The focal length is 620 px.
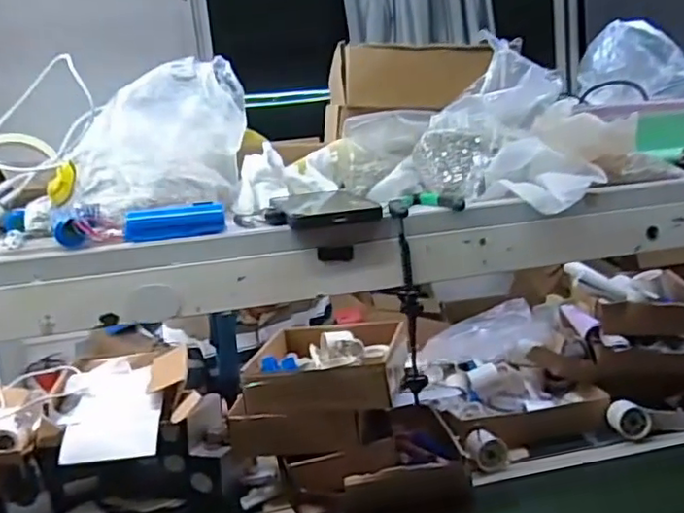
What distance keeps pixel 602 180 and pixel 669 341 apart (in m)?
0.808

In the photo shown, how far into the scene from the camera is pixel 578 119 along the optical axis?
0.511 metres

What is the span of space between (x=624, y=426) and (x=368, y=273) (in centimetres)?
79.7

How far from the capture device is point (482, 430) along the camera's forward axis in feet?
3.359

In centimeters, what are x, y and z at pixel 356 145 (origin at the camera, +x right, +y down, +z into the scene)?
(1.5, -11.8, 65.3)

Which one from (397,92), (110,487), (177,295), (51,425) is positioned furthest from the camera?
(110,487)

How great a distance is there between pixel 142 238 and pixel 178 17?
2.322ft

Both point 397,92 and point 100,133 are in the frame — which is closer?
point 100,133

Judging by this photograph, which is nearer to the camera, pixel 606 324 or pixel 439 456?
pixel 439 456

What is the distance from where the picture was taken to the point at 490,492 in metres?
1.022

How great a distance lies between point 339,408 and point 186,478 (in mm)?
283

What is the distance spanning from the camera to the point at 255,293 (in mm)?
479

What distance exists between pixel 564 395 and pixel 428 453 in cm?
31.6

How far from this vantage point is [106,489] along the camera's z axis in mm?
1043

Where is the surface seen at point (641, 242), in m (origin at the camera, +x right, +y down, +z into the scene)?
(0.261, -0.012, 0.533)

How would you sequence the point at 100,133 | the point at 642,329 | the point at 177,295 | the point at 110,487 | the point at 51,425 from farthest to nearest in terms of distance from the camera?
the point at 642,329
the point at 110,487
the point at 51,425
the point at 100,133
the point at 177,295

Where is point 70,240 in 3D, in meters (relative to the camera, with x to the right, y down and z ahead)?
(-0.196, -0.012, 0.448)

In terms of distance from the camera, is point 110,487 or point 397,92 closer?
point 397,92

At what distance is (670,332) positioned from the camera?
1.151 meters

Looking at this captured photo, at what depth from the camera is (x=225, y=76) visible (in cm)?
59.6

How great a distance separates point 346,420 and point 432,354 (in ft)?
1.426

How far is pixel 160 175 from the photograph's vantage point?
1.783ft

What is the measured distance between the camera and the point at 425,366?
1.348 m
